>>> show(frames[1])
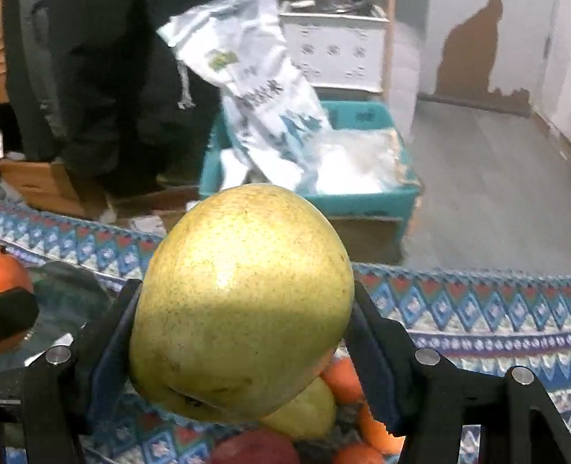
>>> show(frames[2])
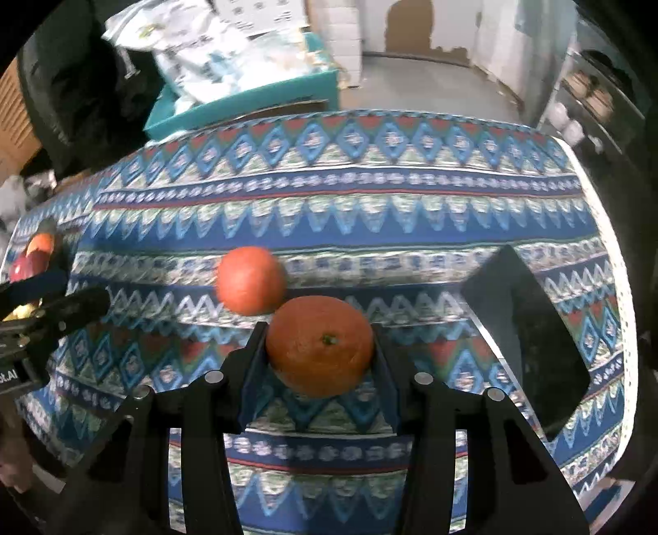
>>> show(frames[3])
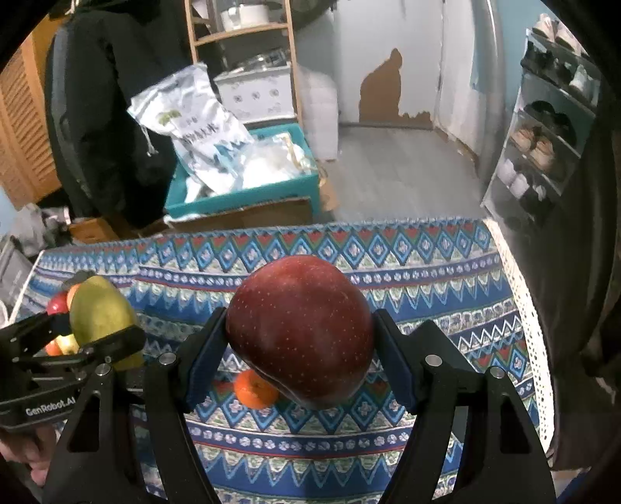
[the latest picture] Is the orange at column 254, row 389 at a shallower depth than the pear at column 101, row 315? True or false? False
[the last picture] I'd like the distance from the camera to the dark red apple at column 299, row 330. 8.1 cm
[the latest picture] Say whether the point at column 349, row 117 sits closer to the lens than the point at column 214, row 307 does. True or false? False
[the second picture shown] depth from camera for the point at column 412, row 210 19.4 cm
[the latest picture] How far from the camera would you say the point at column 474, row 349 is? 22.5 cm
